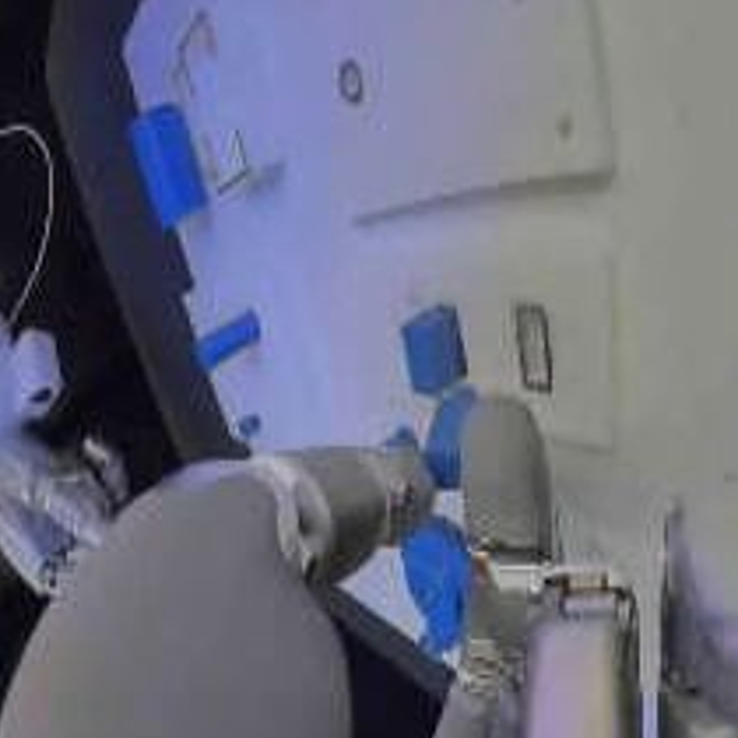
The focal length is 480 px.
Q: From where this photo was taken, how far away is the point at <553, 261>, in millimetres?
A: 138 millimetres
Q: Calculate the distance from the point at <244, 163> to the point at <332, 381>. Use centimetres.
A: 9.9 centimetres
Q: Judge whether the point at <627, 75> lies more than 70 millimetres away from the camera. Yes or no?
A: Yes
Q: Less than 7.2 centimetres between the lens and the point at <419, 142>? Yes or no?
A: No
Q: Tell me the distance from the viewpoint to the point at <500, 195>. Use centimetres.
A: 14.8 centimetres
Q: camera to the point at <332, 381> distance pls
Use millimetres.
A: 257 millimetres
